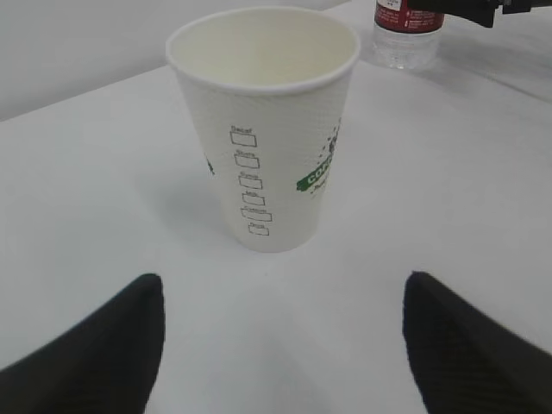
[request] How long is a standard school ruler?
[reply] About 30 cm (12 inches)
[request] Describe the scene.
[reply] A white cup with green and black printing stands upright on a plain white surface. Behind it at the top right is the lower part of a clear container with a red label, next to a dark object that is cut off by the edge. Two dark, blurry gripper fingers reach in from the bottom corners.
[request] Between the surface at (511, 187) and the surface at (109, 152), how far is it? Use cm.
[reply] Roughly 29.6 cm.
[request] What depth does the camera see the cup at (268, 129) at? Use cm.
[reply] Roughly 17.9 cm.
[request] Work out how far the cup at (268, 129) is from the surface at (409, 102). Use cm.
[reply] Roughly 23.8 cm.
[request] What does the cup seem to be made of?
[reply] Paper
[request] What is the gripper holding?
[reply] Nothing
